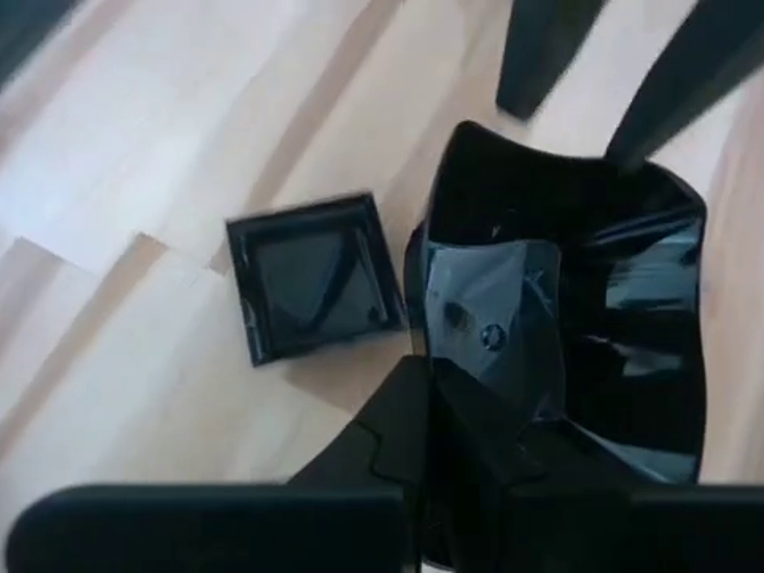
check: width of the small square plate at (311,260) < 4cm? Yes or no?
no
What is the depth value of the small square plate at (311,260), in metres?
~0.219m
